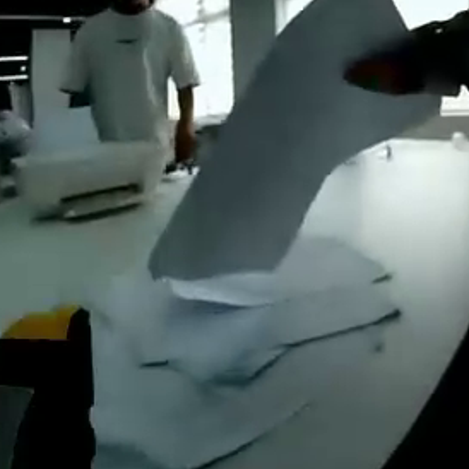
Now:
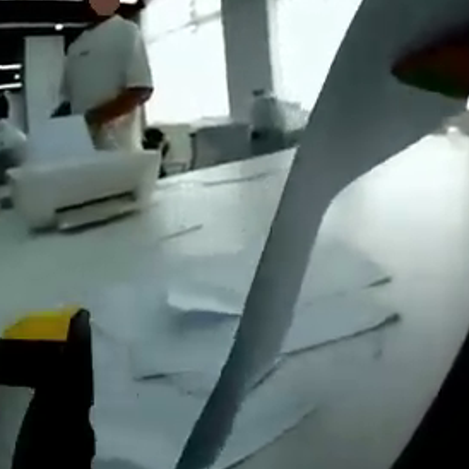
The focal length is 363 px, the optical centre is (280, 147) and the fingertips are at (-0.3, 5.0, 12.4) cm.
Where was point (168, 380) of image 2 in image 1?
[171, 367]
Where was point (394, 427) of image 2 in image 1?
[393, 418]
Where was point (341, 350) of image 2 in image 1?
[343, 342]
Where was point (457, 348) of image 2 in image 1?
[457, 344]
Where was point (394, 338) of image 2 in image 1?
[395, 332]
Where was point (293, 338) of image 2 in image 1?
[295, 329]
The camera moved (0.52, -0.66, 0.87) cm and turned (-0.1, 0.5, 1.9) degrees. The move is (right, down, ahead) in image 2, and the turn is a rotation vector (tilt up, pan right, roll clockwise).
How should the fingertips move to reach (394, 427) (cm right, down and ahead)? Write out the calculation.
Match in image 1: (393, 418)
Lens distortion: too large to triangulate
Depth by eye ≈ 19.7 cm
Right of the camera ≈ 8.4 cm
Down from the camera ≈ 20.6 cm
Offset = (right, down, depth) - fingertips = (8.4, 20.6, 19.7) - (-0.3, 5.0, 12.4) = (8.7, 15.6, 7.3) cm
Between the fingers? no
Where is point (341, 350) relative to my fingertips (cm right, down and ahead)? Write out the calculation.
Match in image 1: (343, 342)
Lens distortion: too large to triangulate
Depth by eye ≈ 30.7 cm
Right of the camera ≈ 5.9 cm
Down from the camera ≈ 19.6 cm
Offset = (right, down, depth) - fingertips = (5.9, 19.6, 30.7) - (-0.3, 5.0, 12.4) = (6.2, 14.6, 18.3) cm
Between the fingers? no
